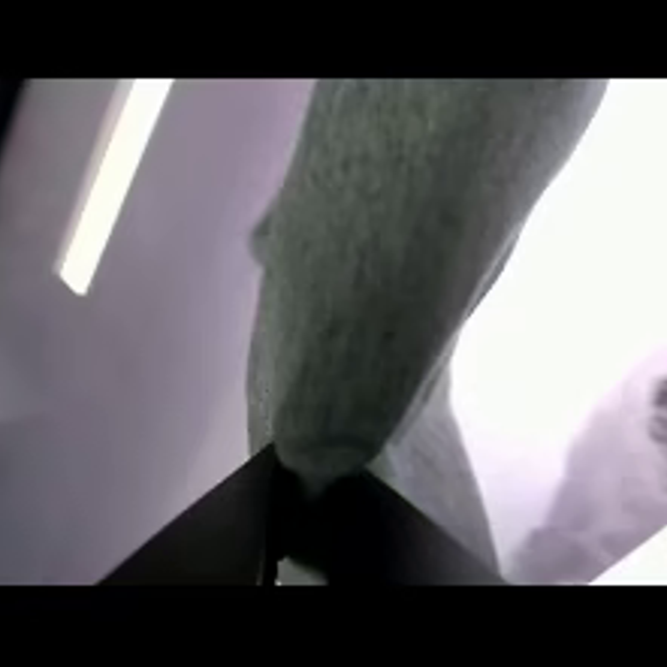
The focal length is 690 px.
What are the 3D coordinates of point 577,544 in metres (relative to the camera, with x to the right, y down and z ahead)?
(0.135, 0.117, 0.388)

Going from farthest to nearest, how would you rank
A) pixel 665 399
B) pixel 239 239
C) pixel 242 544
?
pixel 239 239, pixel 665 399, pixel 242 544

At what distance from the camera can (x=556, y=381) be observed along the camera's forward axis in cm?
38.7

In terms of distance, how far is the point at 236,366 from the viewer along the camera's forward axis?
0.52 metres

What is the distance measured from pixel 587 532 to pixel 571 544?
12mm

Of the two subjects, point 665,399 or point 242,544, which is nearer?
point 242,544

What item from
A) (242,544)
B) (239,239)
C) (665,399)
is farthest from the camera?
(239,239)

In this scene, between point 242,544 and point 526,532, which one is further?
point 526,532

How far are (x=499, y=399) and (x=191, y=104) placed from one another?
1.049ft

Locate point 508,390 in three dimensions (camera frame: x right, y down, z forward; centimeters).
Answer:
(10.0, 3.3, 40.2)

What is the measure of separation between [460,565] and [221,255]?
419mm

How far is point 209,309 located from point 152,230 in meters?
0.09

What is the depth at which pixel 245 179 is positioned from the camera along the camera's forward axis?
50.2 centimetres

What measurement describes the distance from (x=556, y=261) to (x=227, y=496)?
0.913 feet

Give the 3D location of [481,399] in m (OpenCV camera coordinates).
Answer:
(0.087, 0.039, 0.411)

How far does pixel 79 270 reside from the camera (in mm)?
620

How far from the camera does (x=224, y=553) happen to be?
0.13 m

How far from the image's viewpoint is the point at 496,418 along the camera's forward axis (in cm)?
40.7

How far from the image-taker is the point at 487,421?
1.347ft

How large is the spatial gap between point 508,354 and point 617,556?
0.12 m

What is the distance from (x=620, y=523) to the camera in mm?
374

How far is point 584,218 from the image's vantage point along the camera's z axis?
371mm
